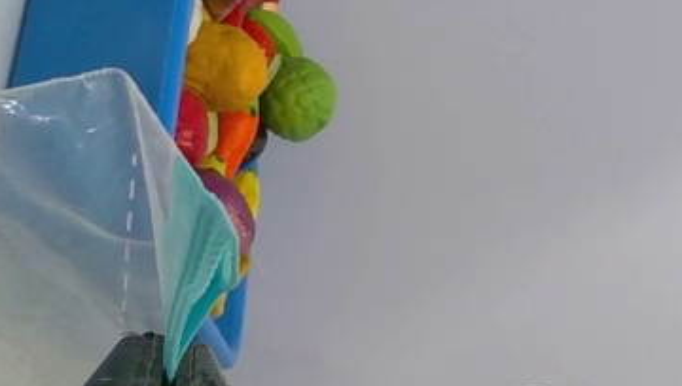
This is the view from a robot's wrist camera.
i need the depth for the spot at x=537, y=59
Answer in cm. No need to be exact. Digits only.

85

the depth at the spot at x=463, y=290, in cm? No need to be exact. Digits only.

86

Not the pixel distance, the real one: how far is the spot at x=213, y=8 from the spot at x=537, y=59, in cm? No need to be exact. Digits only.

35

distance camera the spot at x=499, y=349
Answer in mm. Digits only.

865

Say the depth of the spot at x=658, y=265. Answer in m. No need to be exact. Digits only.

0.86

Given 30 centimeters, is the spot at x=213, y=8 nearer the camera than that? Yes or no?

no

